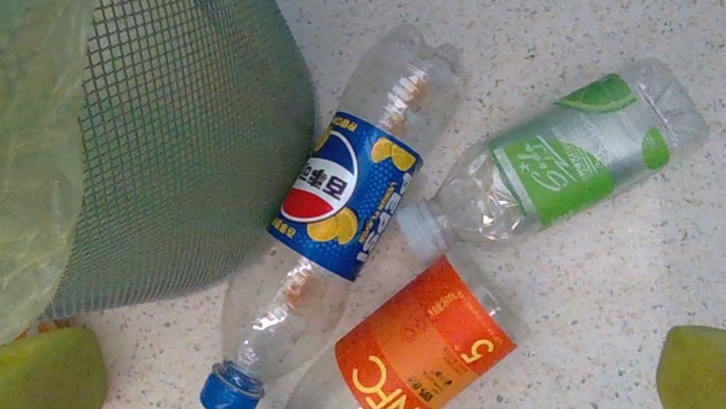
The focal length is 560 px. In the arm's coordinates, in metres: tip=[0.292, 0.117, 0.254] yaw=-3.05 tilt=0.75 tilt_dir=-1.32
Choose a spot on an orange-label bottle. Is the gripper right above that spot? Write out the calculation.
Orange-label bottle: pixel (419, 365)
Going straight down, the gripper lands at: (432, 324)
Error right in the picture ≈ -0.007 m
Error up in the picture ≈ -0.018 m
Picture right, in the arm's axes = (cos(yaw), sin(yaw)) = (cos(-3.05), sin(-3.05)) = (-0.996, -0.091)
Picture up, in the arm's axes = (-sin(yaw), cos(yaw)) = (0.091, -0.996)
Move = error right * picture right + error up * picture up = -0.007 * (-0.996, -0.091) + (-0.018) * (0.091, -0.996) = (0.005, 0.019) m
Target = tip + move = (0.292, 0.117) + (0.005, 0.019) = (0.297, 0.136) m
Length of the move = sqrt(0.005^2 + 0.019^2) = 0.01965 m
Lined up (within 0.02 m)? 0.01965 < 0.02, so yes
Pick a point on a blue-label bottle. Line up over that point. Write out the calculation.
Blue-label bottle: pixel (340, 193)
Going straight down, the gripper lands at: (432, 324)
Error right in the picture ≈ -0.045 m
Error up in the picture ≈ 0.065 m
Picture right, in the arm's axes = (cos(yaw), sin(yaw)) = (cos(-3.05), sin(-3.05)) = (-0.996, -0.091)
Picture up, in the arm's axes = (-sin(yaw), cos(yaw)) = (0.091, -0.996)
Move = error right * picture right + error up * picture up = -0.045 * (-0.996, -0.091) + 0.065 * (0.091, -0.996) = (0.051, -0.061) m
Target = tip + move = (0.292, 0.117) + (0.051, -0.061) = (0.343, 0.056) m
Length of the move = sqrt(0.051^2 + (-0.061)^2) = 0.080 m
Lined up before the move (within 0.02 m)? 0.080 >= 0.02, so no
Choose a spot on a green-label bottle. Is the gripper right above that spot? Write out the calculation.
Green-label bottle: pixel (577, 157)
Going straight down, the gripper lands at: (432, 324)
Error right in the picture ≈ 0.075 m
Error up in the picture ≈ 0.080 m
Picture right, in the arm's axes = (cos(yaw), sin(yaw)) = (cos(-3.05), sin(-3.05)) = (-0.996, -0.091)
Picture up, in the arm's axes = (-sin(yaw), cos(yaw)) = (0.091, -0.996)
Move = error right * picture right + error up * picture up = 0.075 * (-0.996, -0.091) + 0.080 * (0.091, -0.996) = (-0.067, -0.087) m
Target = tip + move = (0.292, 0.117) + (-0.067, -0.087) = (0.225, 0.030) m
Length of the move = sqrt((-0.067)^2 + (-0.087)^2) = 0.110 m
Lined up (within 0.02 m)? 0.110 >= 0.02, so no
